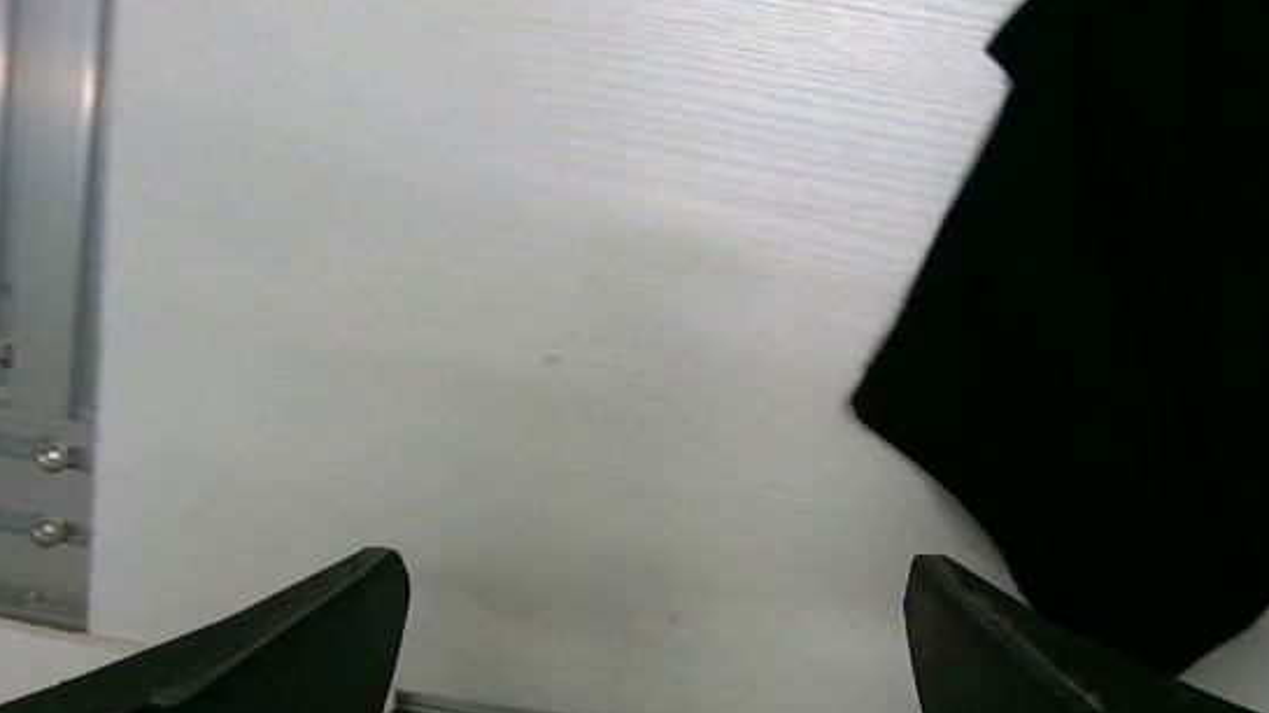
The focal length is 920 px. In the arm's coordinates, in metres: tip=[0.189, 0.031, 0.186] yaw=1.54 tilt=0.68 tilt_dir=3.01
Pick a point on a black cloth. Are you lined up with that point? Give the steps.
Black cloth: pixel (1158, 357)
Where the gripper would land if lowered vertically: (633, 413)
Error right in the picture ≈ 0.187 m
Error up in the picture ≈ 0.020 m
Picture right, in the arm's axes = (cos(yaw), sin(yaw)) = (cos(1.54), sin(1.54)) = (0.031, 1.000)
Picture up, in the arm's axes = (-sin(yaw), cos(yaw)) = (-1.000, 0.031)
Move = error right · picture right + error up · picture up = 0.187 · (0.031, 1.000) + 0.020 · (-1.000, 0.031) = (-0.014, 0.188) m
New position = tip + move = (0.189, 0.031) + (-0.014, 0.188) = (0.175, 0.219) m
Length of the move = √((-0.014)² + 0.188²) = 0.189 m
Lined up (within 0.02 m)? 0.189 ≥ 0.02, so no
